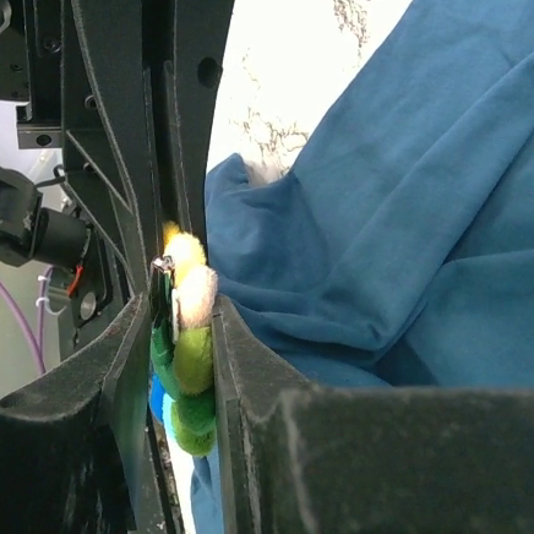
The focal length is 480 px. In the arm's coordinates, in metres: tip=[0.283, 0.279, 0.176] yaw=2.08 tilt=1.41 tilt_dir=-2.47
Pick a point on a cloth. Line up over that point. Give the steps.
Cloth: at (417, 252)
Where the gripper would land: (185, 306)
Gap right in the image ≈ 0.023 m
Gap up in the image ≈ 0.055 m
Image right, in the arm's axes = (cos(yaw), sin(yaw)) = (cos(2.08), sin(2.08)) = (-0.487, 0.873)
Image up, in the arm's axes = (-sin(yaw), cos(yaw)) = (-0.873, -0.487)
Move = gap right × image right + gap up × image up = 0.023 × (-0.487, 0.873) + 0.055 × (-0.873, -0.487) = (-0.059, -0.007) m
Target = tip + move = (0.283, 0.279) + (-0.059, -0.007) = (0.224, 0.272) m
Length of the move = √((-0.059)² + (-0.007)²) = 0.059 m
Lined up to begin with (within 0.02 m)? 0.059 ≥ 0.02, so no
